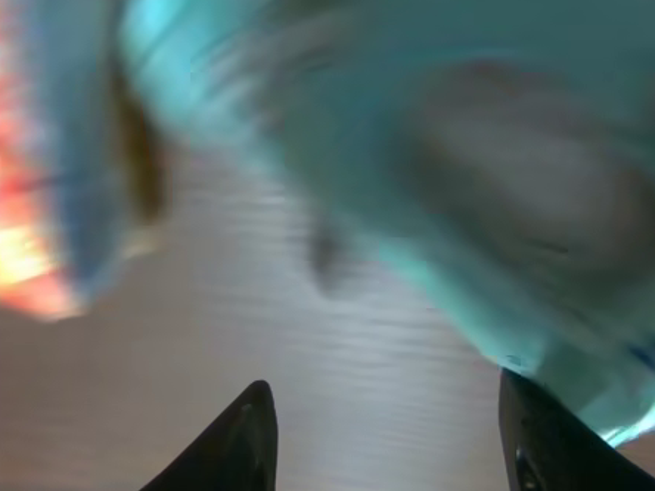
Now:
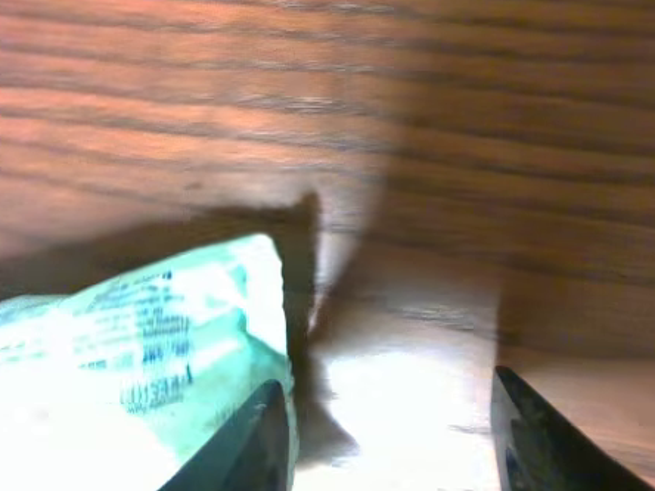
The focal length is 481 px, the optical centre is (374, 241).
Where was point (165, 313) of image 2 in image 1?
out of view
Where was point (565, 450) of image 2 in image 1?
on the gripper
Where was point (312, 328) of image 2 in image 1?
out of view
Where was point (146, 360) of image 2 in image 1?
out of view
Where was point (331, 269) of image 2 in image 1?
out of view
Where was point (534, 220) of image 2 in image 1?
out of view
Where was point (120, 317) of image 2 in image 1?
out of view
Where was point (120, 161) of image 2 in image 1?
out of view
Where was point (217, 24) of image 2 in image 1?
out of view
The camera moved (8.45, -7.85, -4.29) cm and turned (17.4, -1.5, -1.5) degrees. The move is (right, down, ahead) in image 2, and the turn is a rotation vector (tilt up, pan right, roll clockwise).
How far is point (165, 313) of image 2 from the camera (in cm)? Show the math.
Match in image 1: out of view, so can't triangulate
Depth ≈ 9.6 cm
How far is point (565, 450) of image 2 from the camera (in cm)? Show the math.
Match in image 1: it moves with the camera, so can't triangulate
Depth ≈ 6.3 cm
